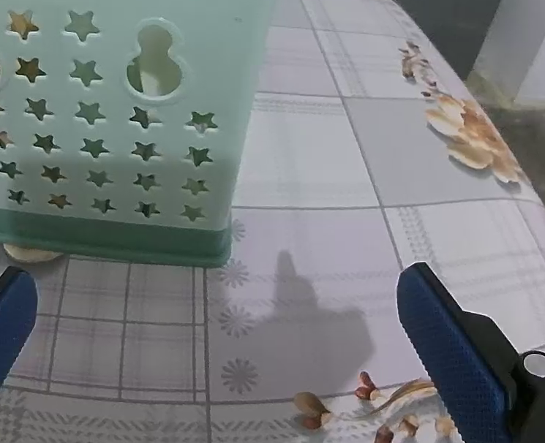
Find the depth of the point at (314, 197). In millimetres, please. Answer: 241
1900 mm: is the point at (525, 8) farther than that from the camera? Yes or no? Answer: No.
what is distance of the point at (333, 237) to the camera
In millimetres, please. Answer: 227
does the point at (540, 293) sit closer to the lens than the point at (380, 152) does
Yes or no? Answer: Yes.
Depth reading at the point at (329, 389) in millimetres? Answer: 178
